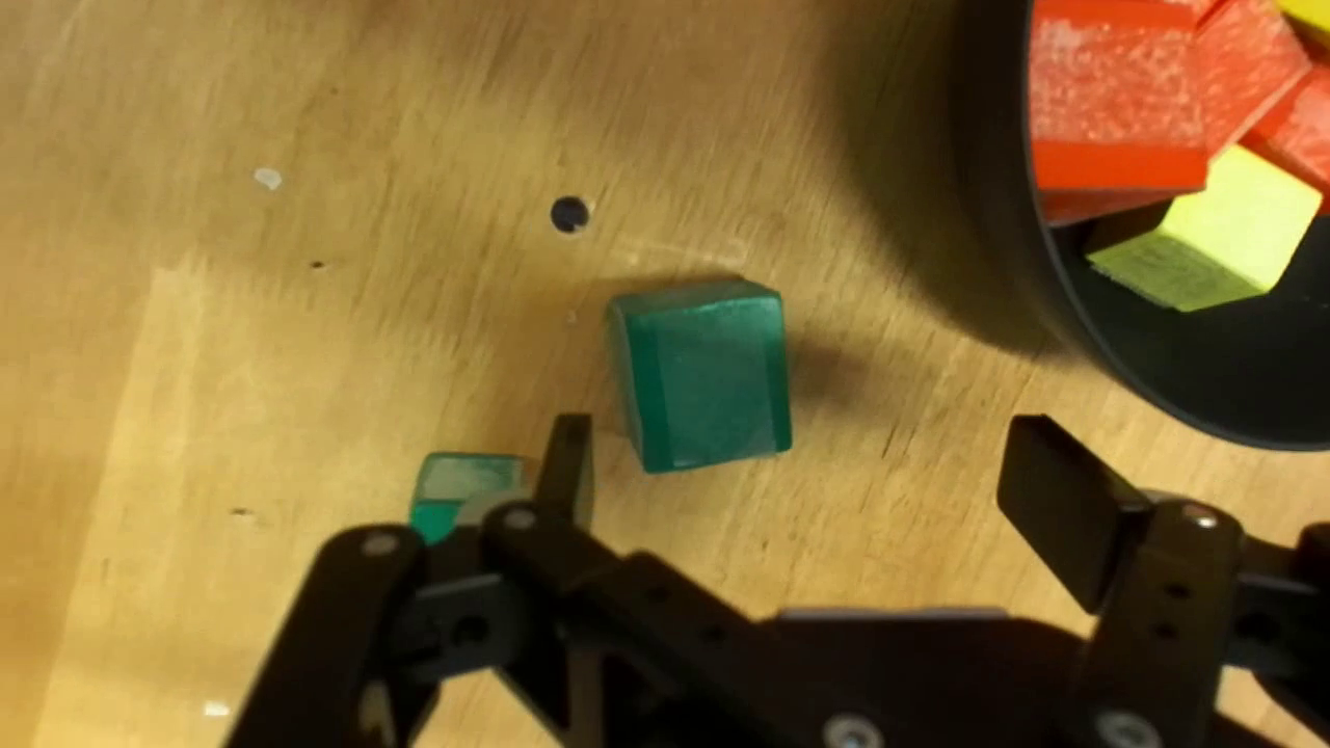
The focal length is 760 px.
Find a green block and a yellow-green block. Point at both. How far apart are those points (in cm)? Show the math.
Green block: pixel (463, 476), depth ≈ 18.3 cm
Yellow-green block: pixel (1198, 250), depth ≈ 18.7 cm
Offset across the image ≈ 18.7 cm
Depth offset = 18.7 − 18.3 = 0.4 cm
Total distance = √(offset across the image² + depth offset²) = √(18.7² + 0.4²) = 18.7 cm
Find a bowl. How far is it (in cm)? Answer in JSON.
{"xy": [1226, 365], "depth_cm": 19.7}
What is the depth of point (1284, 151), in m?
0.185
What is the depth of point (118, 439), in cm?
18.2
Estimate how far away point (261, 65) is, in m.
0.169
